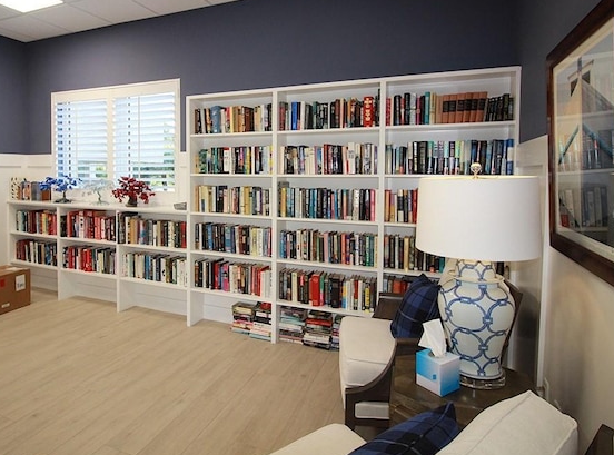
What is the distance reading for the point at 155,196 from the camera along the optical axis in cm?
369

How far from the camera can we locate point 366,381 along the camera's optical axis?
5.84 feet

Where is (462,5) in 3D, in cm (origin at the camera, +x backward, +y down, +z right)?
(-248, -158, 110)

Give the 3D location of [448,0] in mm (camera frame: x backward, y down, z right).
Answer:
(-2513, -1628, 1018)

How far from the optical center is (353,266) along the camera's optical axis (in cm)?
267

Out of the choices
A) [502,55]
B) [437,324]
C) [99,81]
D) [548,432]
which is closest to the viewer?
[548,432]

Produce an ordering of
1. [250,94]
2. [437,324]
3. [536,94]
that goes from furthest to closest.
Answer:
[250,94] > [536,94] > [437,324]

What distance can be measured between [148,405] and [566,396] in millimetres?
2102

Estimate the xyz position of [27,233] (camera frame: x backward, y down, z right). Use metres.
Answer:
(-4.09, 0.05, -3.03)

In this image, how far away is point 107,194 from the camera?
399 cm

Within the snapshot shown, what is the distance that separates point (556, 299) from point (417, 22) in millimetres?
2151

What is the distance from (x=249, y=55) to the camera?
10.3 ft

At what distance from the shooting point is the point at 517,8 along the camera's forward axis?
7.40 ft

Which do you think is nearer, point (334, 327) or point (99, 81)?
point (334, 327)

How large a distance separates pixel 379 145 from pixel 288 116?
79 cm

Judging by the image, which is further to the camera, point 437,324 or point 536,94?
point 536,94

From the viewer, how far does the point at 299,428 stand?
196 cm

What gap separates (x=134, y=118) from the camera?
3.73 meters

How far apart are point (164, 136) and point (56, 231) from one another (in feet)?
5.19

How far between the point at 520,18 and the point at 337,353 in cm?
261

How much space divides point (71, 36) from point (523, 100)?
177 inches

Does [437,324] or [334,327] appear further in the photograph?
[334,327]

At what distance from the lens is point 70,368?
2.58 meters
